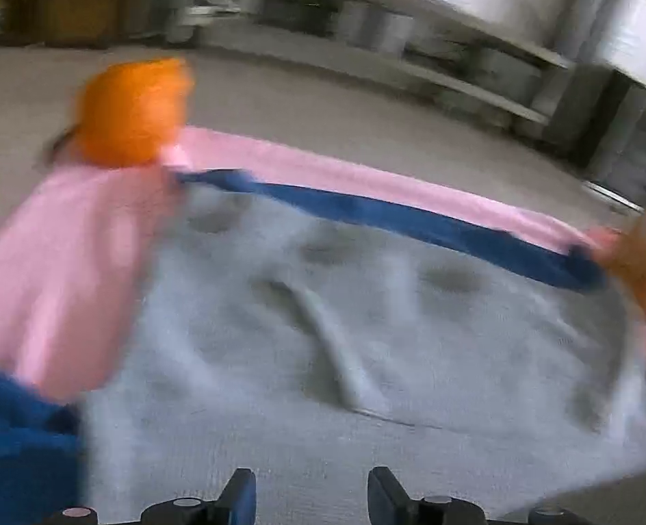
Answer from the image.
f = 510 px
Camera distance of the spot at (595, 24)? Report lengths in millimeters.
approximately 1883 mm

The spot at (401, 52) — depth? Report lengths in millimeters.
approximately 2081 mm

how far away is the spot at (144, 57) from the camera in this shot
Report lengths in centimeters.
approximately 186.1 cm

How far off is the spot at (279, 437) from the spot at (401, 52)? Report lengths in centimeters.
approximately 213.3 cm

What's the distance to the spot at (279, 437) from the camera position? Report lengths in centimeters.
approximately 23.9 cm

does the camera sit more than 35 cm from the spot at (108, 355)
no

